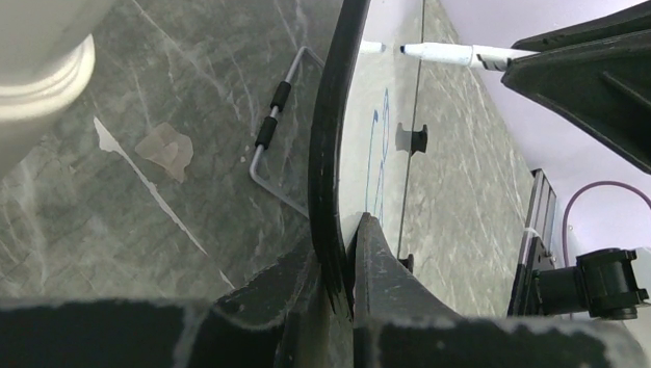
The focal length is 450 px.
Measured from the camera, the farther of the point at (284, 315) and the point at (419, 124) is the point at (419, 124).
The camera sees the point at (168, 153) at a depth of 28.7 cm.
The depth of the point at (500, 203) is 64.6 cm.
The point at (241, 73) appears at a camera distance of 35.0 cm.
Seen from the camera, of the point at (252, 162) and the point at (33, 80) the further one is the point at (252, 162).
